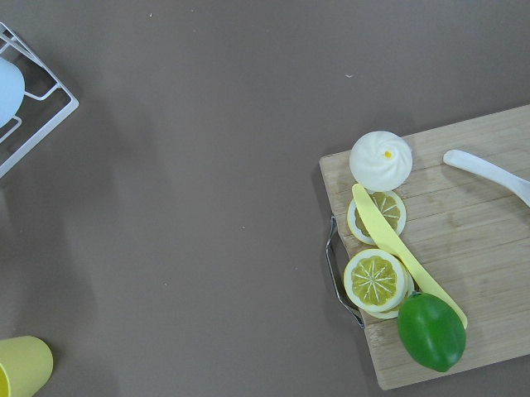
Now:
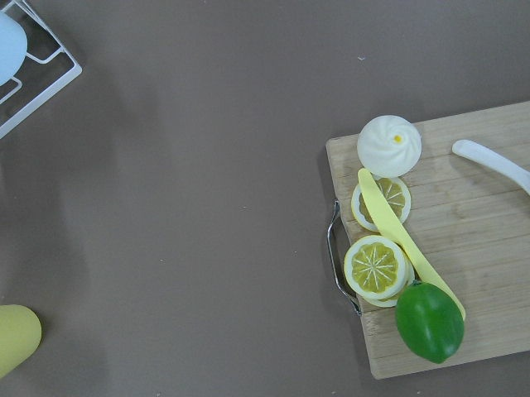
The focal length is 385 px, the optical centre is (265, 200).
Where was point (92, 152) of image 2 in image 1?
[93, 183]
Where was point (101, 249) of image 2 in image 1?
[106, 277]
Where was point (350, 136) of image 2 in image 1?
[342, 152]
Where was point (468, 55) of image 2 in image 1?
[453, 66]
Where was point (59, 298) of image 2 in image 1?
[68, 328]
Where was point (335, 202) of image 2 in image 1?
[332, 217]
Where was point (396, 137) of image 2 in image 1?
[386, 153]
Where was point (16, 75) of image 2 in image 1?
[16, 114]
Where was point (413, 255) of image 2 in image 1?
[411, 266]
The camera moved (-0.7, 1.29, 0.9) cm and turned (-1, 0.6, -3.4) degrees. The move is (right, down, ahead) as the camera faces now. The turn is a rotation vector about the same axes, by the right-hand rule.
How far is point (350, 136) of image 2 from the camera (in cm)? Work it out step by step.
Match in image 1: (342, 152)
Lens distortion: small
With the camera's turn undone = (342, 152) rotated by (1, -0.6, 3.4) degrees = (341, 150)
Parallax in y = 150 − 136 = 14 px
Pixels from centre = 150 − 200 = -50 px
Depth = (focal length × move down − pixels from centre × move ahead) / parallax = (385 × 1.29 − (-50) × 0.9) / 14 = (496.65 − (-45)) / 14 = 541.65 / 14 = 38.7 cm
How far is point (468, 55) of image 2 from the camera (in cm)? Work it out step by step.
Match in image 1: (453, 66)
Lens distortion: small
With the camera's turn undone = (453, 66) rotated by (1, -0.6, 3.4) degrees = (457, 70)
Parallax in y = 70 − 55 = 15 px
Pixels from centre = 70 − 200 = -130 px
Depth = (focal length × move down − pixels from centre × move ahead) / parallax = (385 × 1.29 − (-130) × 0.9) / 15 = (496.65 − (-117)) / 15 = 613.65 / 15 = 40.9 cm
